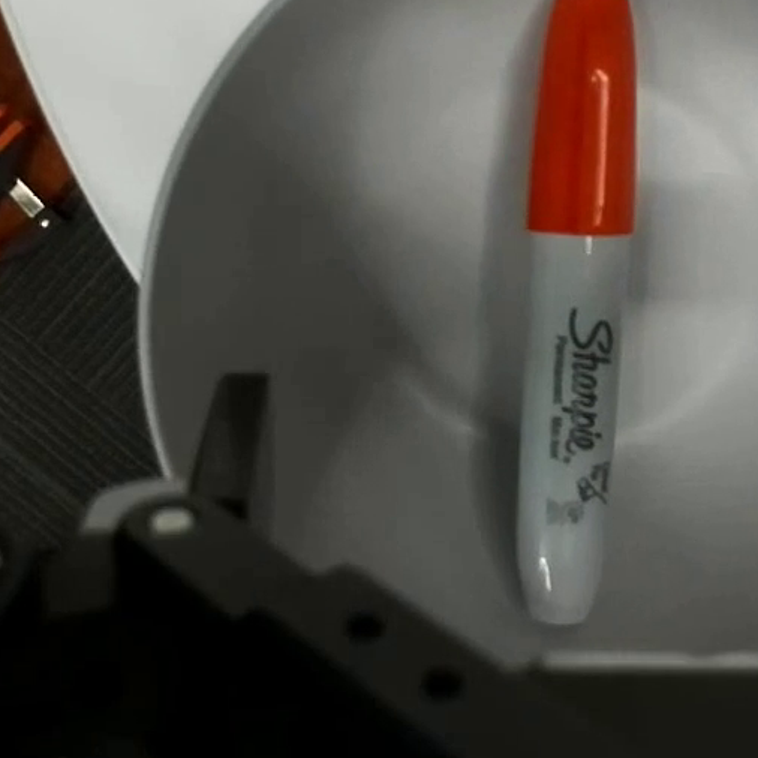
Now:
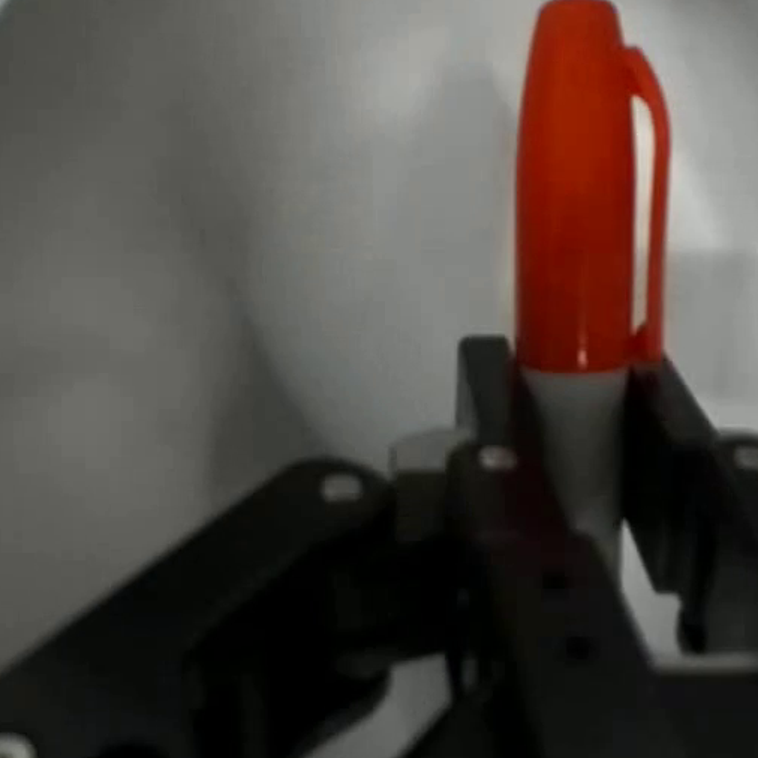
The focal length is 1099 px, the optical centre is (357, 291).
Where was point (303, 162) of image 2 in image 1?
[408, 172]
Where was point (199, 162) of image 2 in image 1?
[333, 189]
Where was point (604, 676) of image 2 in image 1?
on the gripper
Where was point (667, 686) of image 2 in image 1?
on the gripper
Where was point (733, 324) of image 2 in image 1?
out of view
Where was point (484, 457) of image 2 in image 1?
on the gripper
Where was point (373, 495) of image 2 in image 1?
on the gripper
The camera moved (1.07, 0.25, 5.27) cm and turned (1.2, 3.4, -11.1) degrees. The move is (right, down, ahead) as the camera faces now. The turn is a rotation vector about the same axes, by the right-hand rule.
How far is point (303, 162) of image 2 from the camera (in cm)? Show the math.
In image 1: (408, 172)
Lens distortion: small
With the camera's turn undone = (408, 172) rotated by (-1.2, -3.4, 11.1) degrees = (363, 201)
Disparity in x = 363 - 303 = 60 px
Pixels from centre = 363 - 357 = 6 px
Depth = (focal length · move right - pixels from centre · move ahead) / disparity = (1099 · 1.07 - 6 · 5.27) / 60 = (1175.93 - 31.62) / 60 = 1144.31 / 60 = 19.1 cm
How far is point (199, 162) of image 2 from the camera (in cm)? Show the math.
In image 1: (333, 189)
Lens distortion: small
With the camera's turn undone = (333, 189) rotated by (-1.2, -3.4, 11.1) degrees = (286, 203)
Disparity in x = 286 - 199 = 87 px
Pixels from centre = 286 - 357 = -71 px
Depth = (focal length · move right - pixels from centre · move ahead) / disparity = (1099 · 1.07 - (-71) · 5.27) / 87 = (1175.93 - (-374.17)) / 87 = 1550.1 / 87 = 17.8 cm
